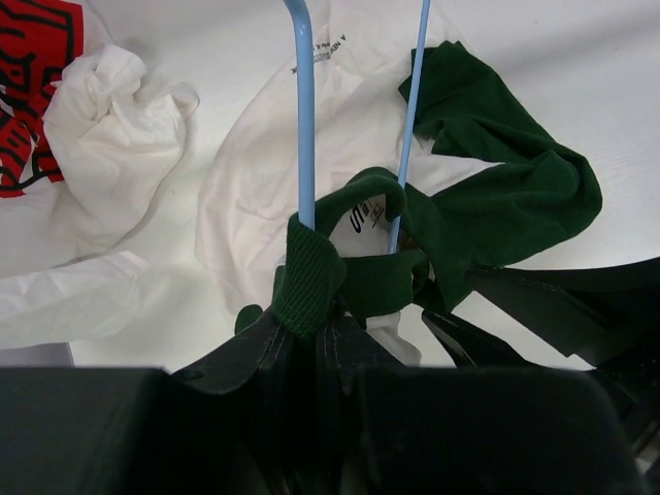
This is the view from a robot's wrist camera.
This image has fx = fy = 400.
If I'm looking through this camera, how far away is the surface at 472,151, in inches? 14.6
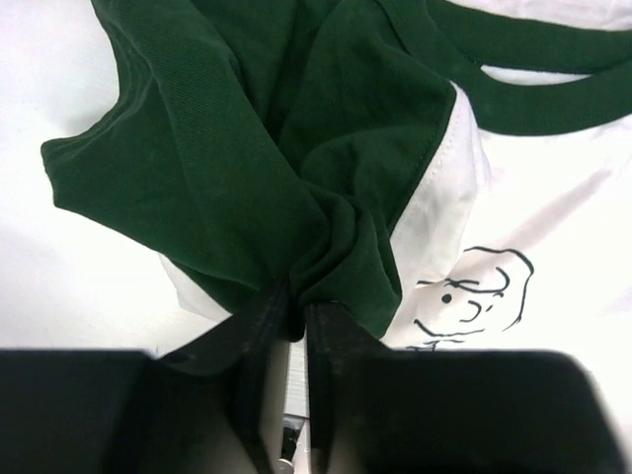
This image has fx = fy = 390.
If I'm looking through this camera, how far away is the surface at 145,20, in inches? 5.6
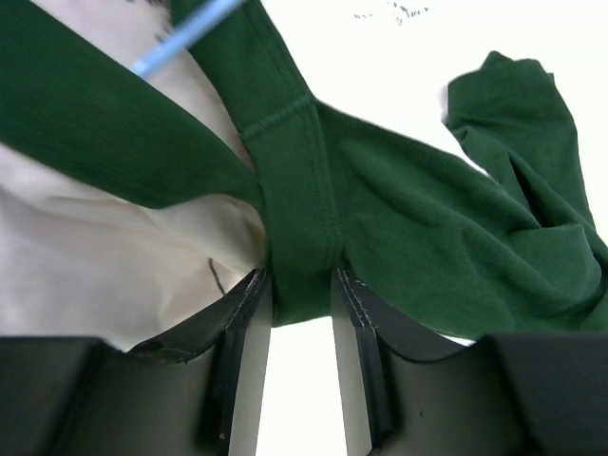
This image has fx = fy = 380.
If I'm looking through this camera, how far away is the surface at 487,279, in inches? 6.1
